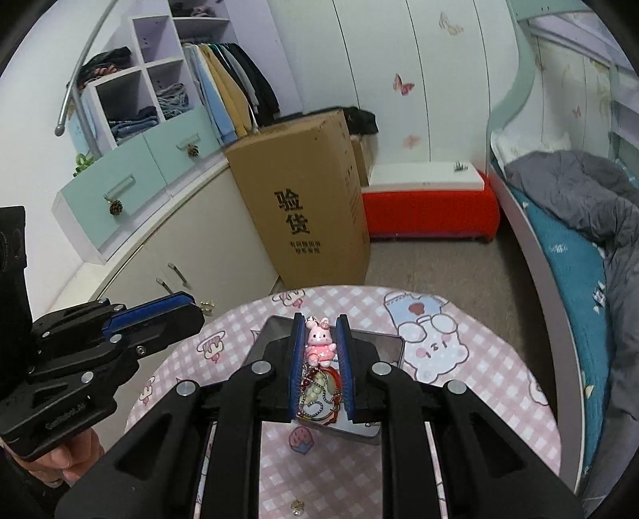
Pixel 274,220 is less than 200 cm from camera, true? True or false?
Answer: True
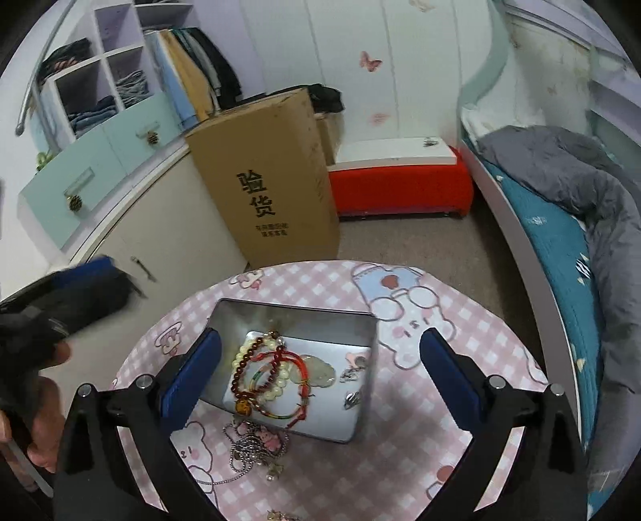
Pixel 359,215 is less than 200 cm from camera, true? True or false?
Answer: True
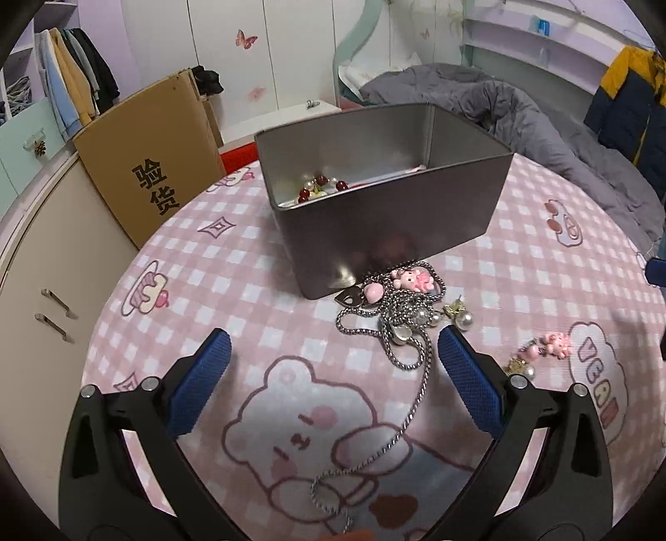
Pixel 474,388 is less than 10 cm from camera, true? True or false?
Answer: True
